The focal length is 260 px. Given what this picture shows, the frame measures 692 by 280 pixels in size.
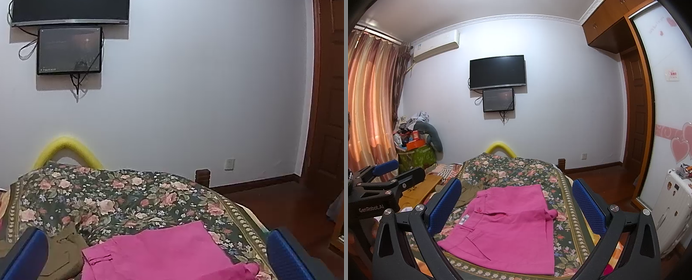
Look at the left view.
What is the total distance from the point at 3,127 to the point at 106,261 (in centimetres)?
137.7

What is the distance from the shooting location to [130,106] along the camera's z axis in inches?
68.38

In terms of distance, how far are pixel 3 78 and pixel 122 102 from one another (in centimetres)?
80.5

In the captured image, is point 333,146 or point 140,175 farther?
point 333,146

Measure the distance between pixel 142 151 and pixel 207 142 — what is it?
1.721 ft

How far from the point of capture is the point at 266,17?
1.987 m

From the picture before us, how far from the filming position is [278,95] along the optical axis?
7.269 ft

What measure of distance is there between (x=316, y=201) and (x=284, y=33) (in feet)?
5.003

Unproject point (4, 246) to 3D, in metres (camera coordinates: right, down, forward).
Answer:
(-0.457, 0.286, 0.572)

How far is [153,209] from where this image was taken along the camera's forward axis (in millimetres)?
802

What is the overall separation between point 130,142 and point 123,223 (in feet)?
3.566

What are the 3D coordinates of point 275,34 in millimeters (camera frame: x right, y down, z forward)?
(908, -927, 2058)

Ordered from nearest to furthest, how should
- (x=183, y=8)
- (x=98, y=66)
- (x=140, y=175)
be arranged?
(x=140, y=175) → (x=98, y=66) → (x=183, y=8)

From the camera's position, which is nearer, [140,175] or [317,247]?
[140,175]

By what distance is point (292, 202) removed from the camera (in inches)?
81.82

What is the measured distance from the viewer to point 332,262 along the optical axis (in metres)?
1.219

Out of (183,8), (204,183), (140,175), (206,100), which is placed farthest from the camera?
(206,100)

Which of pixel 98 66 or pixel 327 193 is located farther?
pixel 327 193

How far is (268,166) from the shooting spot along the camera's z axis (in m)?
2.374

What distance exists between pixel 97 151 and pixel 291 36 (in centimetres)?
195.4

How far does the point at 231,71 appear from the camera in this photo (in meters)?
1.970

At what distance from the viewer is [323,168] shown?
2169 mm

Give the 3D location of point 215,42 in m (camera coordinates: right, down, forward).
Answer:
(0.330, -0.730, 1.861)
